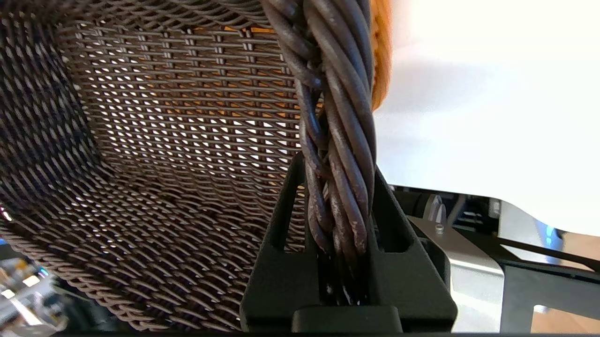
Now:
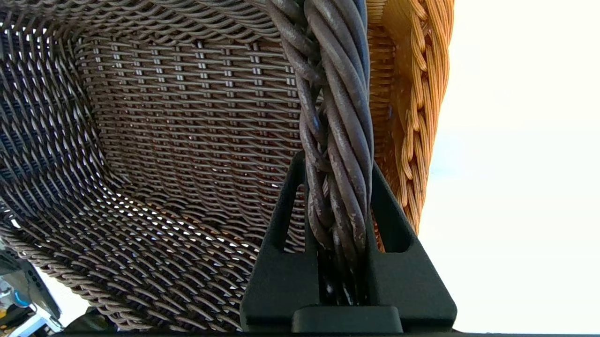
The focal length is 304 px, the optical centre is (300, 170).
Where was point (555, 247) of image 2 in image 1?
[535, 106]
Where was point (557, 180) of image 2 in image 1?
[526, 37]
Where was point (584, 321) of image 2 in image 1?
[573, 177]
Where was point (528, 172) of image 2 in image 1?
[500, 36]
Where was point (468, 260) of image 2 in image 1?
[461, 139]
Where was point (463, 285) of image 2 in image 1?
[461, 167]
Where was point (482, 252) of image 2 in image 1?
[473, 127]
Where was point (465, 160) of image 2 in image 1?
[445, 38]
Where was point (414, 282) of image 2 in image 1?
on the gripper
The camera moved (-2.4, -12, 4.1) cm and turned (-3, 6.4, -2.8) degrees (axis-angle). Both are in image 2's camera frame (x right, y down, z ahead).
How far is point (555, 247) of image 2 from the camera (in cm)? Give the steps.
In image 1: (535, 106)
Lens distortion: small
Corrected for the turn = (535, 106) rotated by (3, -6.4, 2.8) degrees = (490, 105)
Disparity in y = 105 - 247 = -142 px
Pixels from centre = 105 - 170 = -65 px
Depth = (focal length * move down - pixels from centre * move ahead) / disparity = (304 * (-12) - (-65) * 4.1) / (-142) = (-3648 - (-266.5)) / (-142) = -3381.5 / (-142) = 23.8 cm
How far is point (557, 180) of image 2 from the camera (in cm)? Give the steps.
In image 1: (526, 37)
Lens distortion: small
Corrected for the turn = (526, 37) rotated by (3, -6.4, 2.8) degrees = (488, 38)
Disparity in y = 38 - 180 = -142 px
Pixels from centre = 38 - 170 = -132 px
Depth = (focal length * move down - pixels from centre * move ahead) / disparity = (304 * (-12) - (-132) * 4.1) / (-142) = (-3648 - (-541.2)) / (-142) = -3106.8 / (-142) = 21.9 cm
